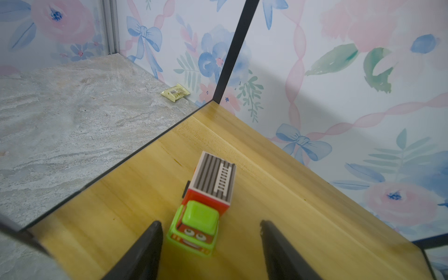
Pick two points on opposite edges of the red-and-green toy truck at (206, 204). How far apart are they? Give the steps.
True size ≈ 2.6 cm
Edge pixels: (184, 196), (224, 212)
Size in pixels = sqrt((224 - 184)^2 + (212 - 196)^2) = 43 px
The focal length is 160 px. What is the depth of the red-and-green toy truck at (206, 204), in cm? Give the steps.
Distance = focal length * true size / size in pixels = 160 * 2.6 / 43 = 9.7 cm
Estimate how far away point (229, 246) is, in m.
0.112
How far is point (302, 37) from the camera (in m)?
0.331
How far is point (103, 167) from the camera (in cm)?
29.2
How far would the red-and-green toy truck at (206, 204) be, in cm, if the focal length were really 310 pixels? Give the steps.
Distance = focal length * true size / size in pixels = 310 * 2.6 / 43 = 18.7 cm
